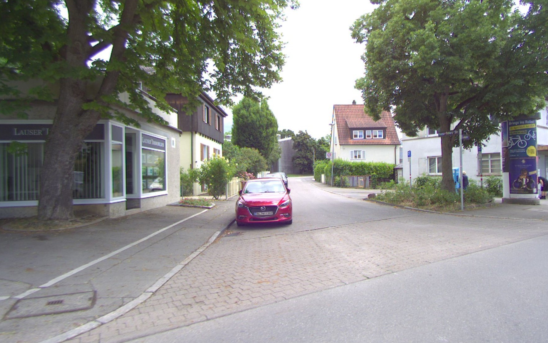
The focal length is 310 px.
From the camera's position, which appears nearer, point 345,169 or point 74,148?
point 74,148

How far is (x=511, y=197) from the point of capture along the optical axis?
14206 mm

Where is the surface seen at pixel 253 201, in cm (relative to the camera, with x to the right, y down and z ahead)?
(-61, 84, 911)

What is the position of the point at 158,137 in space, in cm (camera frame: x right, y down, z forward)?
(-493, -140, 1332)

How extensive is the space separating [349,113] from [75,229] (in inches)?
1663

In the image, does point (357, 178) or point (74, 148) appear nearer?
point (74, 148)

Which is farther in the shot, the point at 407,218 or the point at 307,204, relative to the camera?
the point at 307,204

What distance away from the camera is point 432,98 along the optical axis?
45.4ft

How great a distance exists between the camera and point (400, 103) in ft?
54.8

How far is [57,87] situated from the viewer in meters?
9.37

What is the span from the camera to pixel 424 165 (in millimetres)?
25575

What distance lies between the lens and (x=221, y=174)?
18.0 meters

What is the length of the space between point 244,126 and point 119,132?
97.1 ft

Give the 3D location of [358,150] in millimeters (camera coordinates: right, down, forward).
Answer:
(11828, -2796, 42532)

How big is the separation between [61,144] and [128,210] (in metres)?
3.29

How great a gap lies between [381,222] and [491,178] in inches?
554

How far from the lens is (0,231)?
7.30m

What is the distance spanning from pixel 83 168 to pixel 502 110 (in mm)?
15513

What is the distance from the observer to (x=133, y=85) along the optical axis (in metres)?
9.19

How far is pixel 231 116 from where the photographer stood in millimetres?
42447

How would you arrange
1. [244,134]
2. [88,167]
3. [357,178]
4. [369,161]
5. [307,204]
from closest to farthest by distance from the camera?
[88,167], [307,204], [357,178], [369,161], [244,134]

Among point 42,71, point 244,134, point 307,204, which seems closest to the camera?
point 42,71

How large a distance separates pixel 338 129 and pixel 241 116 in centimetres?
1415
